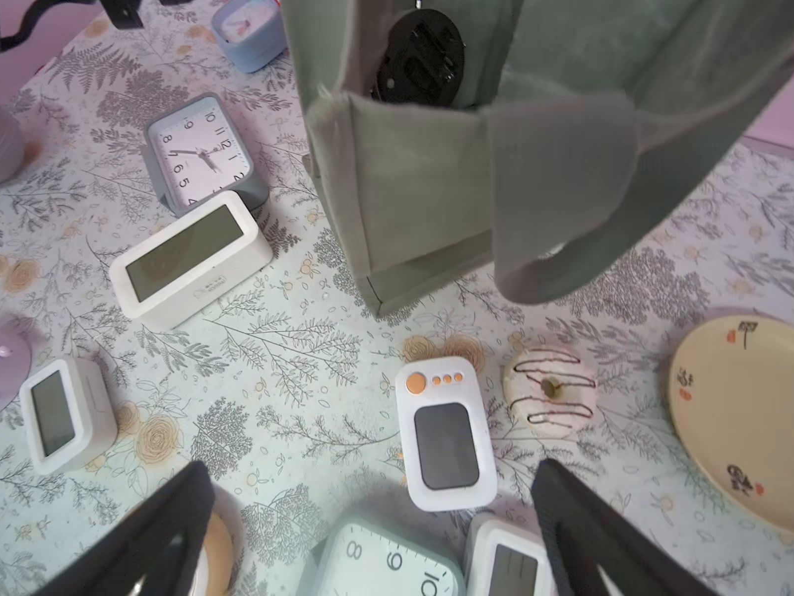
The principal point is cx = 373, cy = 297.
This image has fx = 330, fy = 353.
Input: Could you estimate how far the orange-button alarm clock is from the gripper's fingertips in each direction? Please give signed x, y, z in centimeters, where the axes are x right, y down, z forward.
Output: (5.5, 5.0, 16.0)
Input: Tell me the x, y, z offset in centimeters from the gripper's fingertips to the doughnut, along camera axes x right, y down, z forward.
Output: (14.3, 2.4, 17.5)
